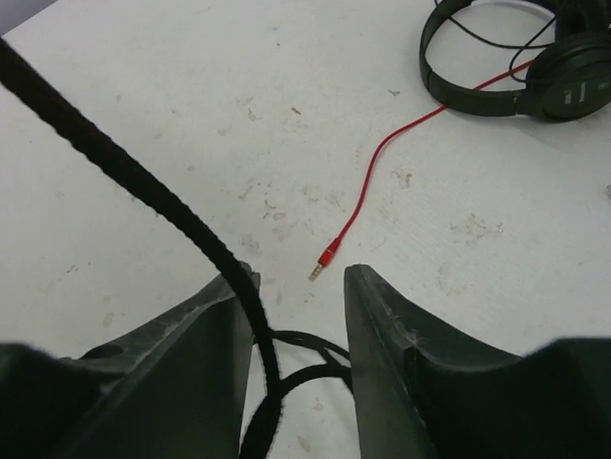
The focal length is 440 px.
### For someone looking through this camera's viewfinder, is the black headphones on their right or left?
right

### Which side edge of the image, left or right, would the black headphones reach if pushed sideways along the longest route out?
left

